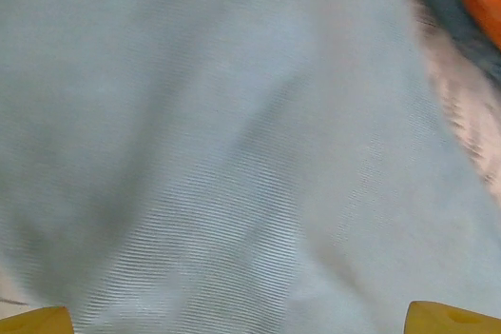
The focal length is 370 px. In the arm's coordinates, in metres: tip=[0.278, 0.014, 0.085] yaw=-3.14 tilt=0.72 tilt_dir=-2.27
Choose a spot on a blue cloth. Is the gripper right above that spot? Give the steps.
Blue cloth: pixel (226, 168)
Going straight down, the gripper lands at: (152, 280)
Offset right in the picture ≈ 0.035 m
Offset up in the picture ≈ 0.049 m
Picture right, in the arm's axes = (cos(yaw), sin(yaw)) = (cos(-3.14), sin(-3.14)) = (-1.000, -0.002)
Picture up, in the arm's axes = (-sin(yaw), cos(yaw)) = (0.002, -1.000)
Move = offset right × picture right + offset up × picture up = 0.035 × (-1.000, -0.002) + 0.049 × (0.002, -1.000) = (-0.035, -0.049) m
Target = tip + move = (0.278, 0.014) + (-0.035, -0.049) = (0.243, -0.035) m
Distance to move = √((-0.035)² + (-0.049)²) = 0.060 m
Lined up (within 0.02 m)? 0.060 ≥ 0.02, so no
